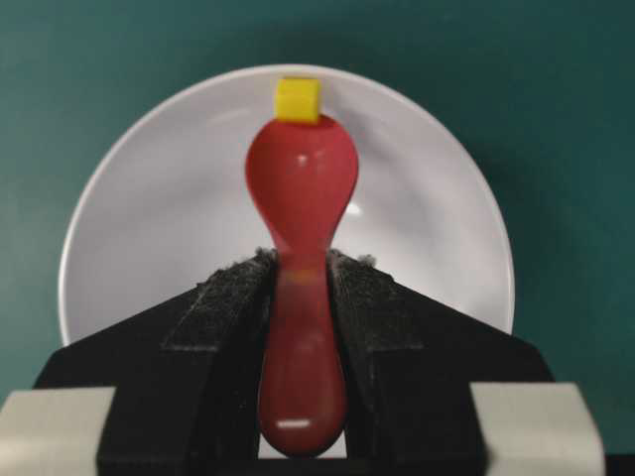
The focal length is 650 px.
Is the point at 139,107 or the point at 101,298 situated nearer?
the point at 101,298

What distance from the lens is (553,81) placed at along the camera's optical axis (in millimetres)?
295

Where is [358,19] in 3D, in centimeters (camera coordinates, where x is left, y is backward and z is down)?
(-2.2, -30.7, -10.9)

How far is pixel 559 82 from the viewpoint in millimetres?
294

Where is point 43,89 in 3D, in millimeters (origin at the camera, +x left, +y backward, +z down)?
(133, -317, -78)

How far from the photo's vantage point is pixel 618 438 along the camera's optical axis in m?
0.268

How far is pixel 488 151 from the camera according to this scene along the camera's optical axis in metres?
0.293

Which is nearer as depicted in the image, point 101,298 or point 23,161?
point 101,298

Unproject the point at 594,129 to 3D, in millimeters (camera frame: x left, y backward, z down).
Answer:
(-126, -289, -53)

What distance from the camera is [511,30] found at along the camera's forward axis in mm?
300

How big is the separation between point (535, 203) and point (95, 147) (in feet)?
0.679

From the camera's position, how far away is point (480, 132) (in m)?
0.295

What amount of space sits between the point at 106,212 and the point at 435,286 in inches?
5.13

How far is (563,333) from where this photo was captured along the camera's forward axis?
0.277 metres

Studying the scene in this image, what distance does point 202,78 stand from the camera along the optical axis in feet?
1.020

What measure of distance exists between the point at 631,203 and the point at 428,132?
0.112 metres

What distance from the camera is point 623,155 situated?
0.940ft

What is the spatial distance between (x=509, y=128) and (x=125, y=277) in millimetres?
180

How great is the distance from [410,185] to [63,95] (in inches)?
7.02

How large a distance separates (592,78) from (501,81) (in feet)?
0.133

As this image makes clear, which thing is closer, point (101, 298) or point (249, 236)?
point (101, 298)
